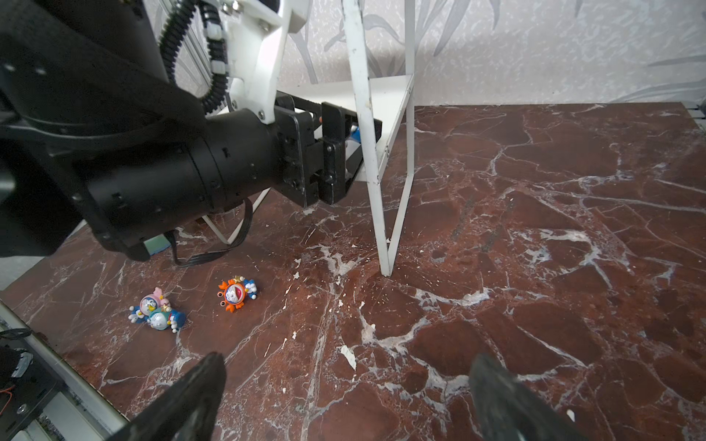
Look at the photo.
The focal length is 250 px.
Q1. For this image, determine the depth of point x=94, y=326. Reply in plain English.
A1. In this image, the depth of point x=94, y=326 is roughly 38.8 cm.

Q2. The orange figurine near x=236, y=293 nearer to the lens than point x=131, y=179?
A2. No

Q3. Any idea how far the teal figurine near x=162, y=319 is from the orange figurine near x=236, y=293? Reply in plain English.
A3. The Euclidean distance from the teal figurine near x=162, y=319 to the orange figurine near x=236, y=293 measures 10.7 cm.

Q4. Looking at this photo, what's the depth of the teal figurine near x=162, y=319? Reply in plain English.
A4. The teal figurine near x=162, y=319 has a depth from the camera of 34.2 cm.

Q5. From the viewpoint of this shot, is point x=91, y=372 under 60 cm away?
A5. Yes

